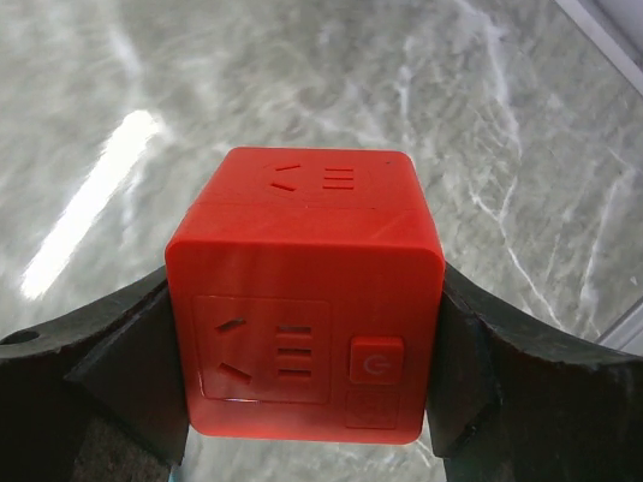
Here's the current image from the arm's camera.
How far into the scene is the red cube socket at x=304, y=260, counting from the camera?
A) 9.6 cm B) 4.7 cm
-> A
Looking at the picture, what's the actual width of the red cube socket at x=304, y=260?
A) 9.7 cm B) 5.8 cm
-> B
